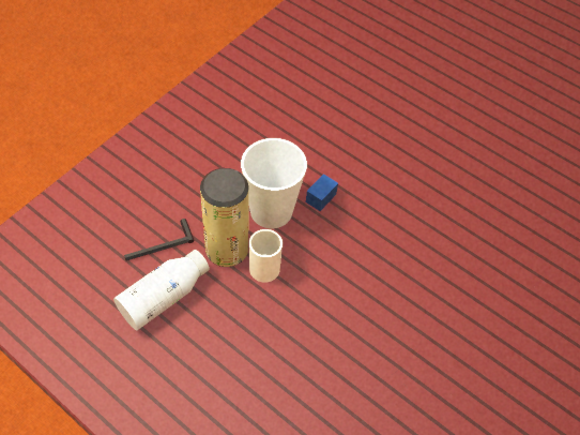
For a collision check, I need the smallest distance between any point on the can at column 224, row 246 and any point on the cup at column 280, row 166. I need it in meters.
0.017
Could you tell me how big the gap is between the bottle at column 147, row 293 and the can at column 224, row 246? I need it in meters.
0.014
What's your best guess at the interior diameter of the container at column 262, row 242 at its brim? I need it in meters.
0.034
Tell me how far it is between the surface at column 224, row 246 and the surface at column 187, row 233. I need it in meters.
0.079
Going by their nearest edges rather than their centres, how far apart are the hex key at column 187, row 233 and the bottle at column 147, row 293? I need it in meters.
0.030
